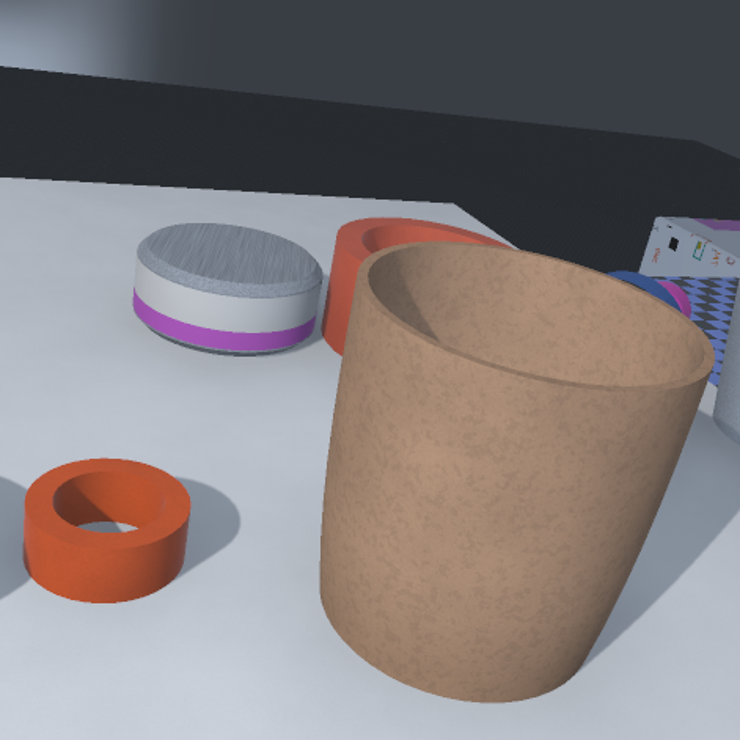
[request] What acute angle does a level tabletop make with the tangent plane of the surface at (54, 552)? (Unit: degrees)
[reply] 90
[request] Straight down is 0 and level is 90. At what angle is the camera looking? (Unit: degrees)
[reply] 65
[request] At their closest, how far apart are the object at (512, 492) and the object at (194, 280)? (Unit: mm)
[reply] 92
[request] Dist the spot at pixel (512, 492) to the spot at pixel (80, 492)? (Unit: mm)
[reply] 142
